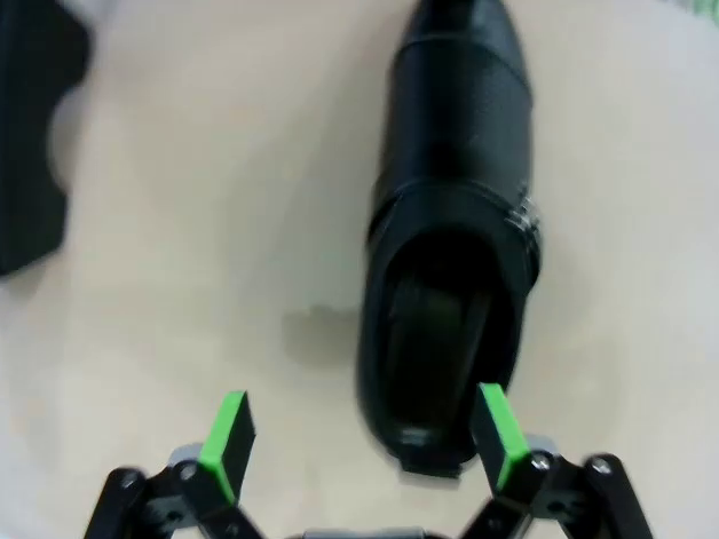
- Tell me the distance between the camera and the spot at (617, 441).
- roughly 25 cm
- Tell me the distance between the camera and the spot at (283, 245).
- roughly 25 cm
- Tell me the distance between the camera and the shoe at (450, 259).
- roughly 16 cm
- Tell me the distance between the camera and the spot at (243, 93).
- roughly 24 cm
- Tell me the distance between the camera and the spot at (31, 74).
- roughly 18 cm
- Tell me the distance between the camera and the spot at (30, 181).
- roughly 21 cm
